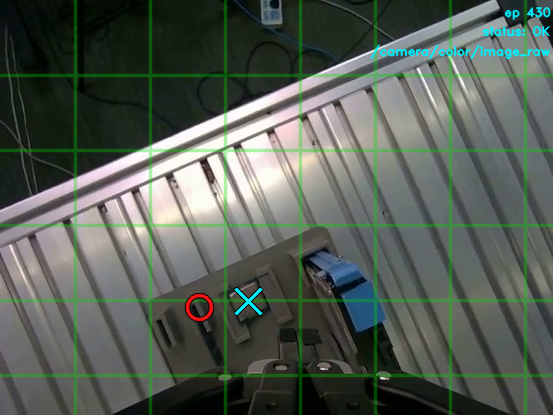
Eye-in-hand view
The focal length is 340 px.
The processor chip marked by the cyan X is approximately 0.032 meters in width.
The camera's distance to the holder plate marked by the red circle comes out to 0.334 meters.
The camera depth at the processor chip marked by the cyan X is 0.351 meters.
